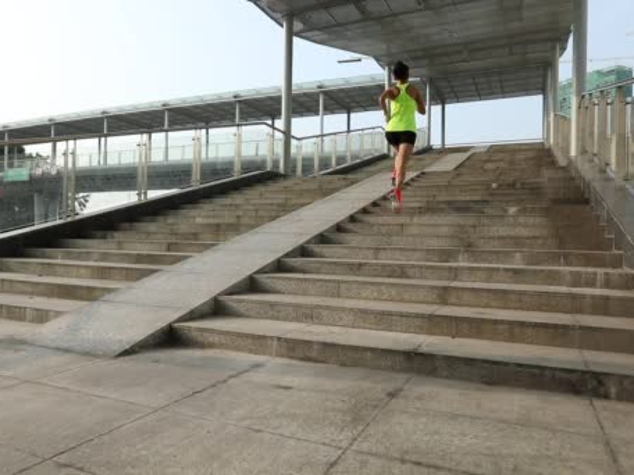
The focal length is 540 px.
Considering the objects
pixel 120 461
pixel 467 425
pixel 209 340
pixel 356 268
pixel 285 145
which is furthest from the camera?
pixel 285 145

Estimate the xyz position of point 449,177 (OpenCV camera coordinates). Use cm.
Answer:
(258, -118, 1061)

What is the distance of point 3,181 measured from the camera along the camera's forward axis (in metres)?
7.55

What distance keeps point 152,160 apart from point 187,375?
641 centimetres

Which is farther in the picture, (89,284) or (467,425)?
(89,284)

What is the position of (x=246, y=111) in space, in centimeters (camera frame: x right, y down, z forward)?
(-442, -790, 3358)

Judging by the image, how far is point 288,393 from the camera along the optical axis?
124 inches

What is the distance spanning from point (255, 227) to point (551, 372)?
5.06m

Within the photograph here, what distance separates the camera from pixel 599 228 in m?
5.65

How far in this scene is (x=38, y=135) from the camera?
39.2 metres

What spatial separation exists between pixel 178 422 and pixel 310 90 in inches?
1074

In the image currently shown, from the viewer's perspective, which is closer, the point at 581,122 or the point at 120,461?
the point at 120,461

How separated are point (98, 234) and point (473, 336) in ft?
19.8

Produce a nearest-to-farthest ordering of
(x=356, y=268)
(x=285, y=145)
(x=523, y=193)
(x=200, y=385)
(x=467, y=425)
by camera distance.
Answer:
(x=467, y=425) → (x=200, y=385) → (x=356, y=268) → (x=523, y=193) → (x=285, y=145)

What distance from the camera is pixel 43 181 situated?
7962mm

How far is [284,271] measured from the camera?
5.67 meters

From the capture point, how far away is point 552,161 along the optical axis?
12.9 m

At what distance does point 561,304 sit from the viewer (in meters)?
4.22

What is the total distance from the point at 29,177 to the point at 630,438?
8016 millimetres

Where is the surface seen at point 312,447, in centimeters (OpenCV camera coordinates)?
(-2, 95, 243)

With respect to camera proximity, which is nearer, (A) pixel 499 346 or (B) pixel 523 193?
(A) pixel 499 346

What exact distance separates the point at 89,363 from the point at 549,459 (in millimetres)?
2933

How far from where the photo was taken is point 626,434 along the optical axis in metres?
2.62
